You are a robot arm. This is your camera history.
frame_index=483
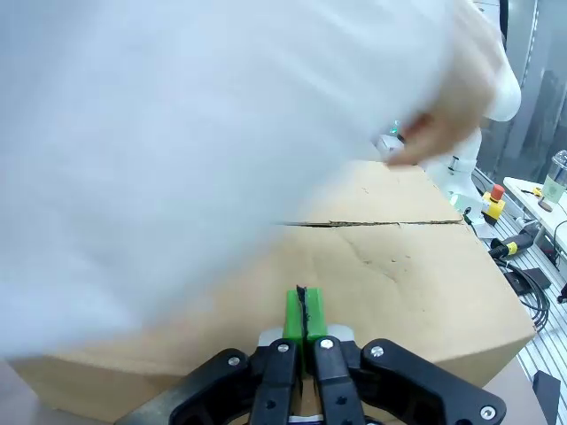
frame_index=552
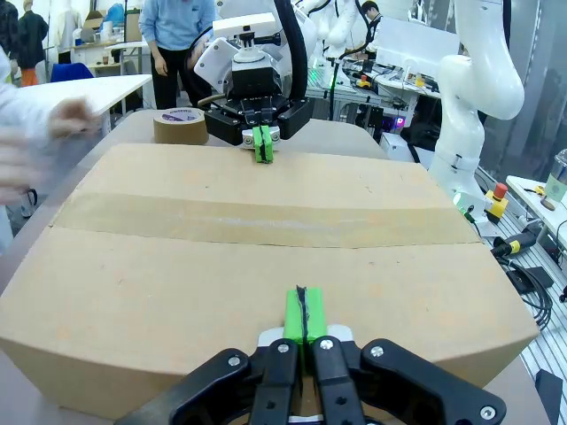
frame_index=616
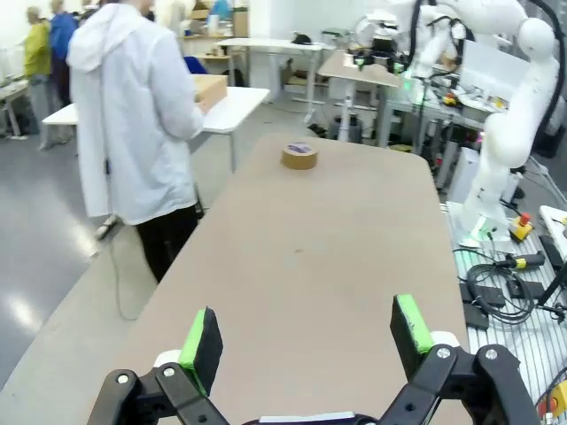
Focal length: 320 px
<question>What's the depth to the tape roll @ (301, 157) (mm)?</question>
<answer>921 millimeters.</answer>
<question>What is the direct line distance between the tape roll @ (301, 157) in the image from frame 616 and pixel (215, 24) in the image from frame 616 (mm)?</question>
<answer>4255 millimeters.</answer>
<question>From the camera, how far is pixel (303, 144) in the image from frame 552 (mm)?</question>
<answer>638 millimeters.</answer>
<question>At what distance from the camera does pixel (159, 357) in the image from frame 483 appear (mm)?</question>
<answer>138 millimeters.</answer>
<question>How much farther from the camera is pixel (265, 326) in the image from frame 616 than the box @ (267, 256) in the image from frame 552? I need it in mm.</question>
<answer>325 millimeters.</answer>
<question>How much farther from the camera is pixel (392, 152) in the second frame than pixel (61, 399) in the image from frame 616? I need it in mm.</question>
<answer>901 millimeters.</answer>
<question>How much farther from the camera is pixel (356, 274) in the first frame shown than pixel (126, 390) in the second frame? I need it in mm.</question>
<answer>72 millimeters.</answer>
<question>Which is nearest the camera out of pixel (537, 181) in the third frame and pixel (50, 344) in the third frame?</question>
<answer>Pixel (50, 344) in the third frame.</answer>
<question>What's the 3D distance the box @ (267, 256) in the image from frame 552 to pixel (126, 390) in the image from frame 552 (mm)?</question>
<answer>115 millimeters.</answer>
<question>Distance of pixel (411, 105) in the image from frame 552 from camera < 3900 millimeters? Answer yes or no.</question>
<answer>Yes.</answer>
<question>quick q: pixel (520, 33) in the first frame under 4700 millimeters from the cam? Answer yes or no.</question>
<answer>Yes.</answer>
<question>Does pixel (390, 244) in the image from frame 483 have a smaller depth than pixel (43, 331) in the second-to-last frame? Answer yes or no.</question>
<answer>No.</answer>
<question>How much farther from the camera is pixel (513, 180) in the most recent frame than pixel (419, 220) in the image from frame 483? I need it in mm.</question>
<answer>1649 millimeters.</answer>
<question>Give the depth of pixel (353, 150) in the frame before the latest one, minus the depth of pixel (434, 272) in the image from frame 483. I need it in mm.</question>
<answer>436 millimeters.</answer>
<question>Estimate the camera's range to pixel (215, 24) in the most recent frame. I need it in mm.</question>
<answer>4074 millimeters.</answer>
